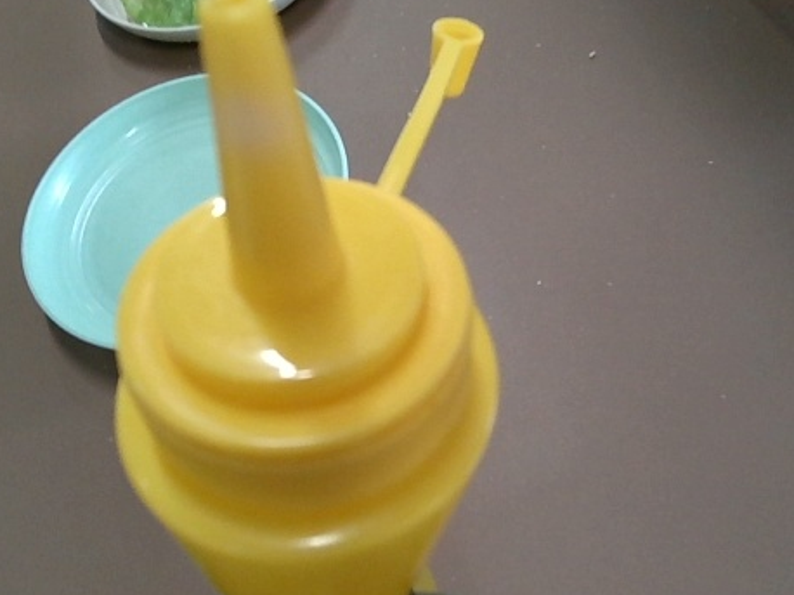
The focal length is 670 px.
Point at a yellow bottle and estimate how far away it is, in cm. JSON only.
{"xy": [309, 389], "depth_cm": 6.2}
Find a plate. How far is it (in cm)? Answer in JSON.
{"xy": [139, 165], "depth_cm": 43.8}
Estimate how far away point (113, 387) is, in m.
0.38
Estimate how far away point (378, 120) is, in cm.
43.6
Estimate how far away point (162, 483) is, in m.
0.07
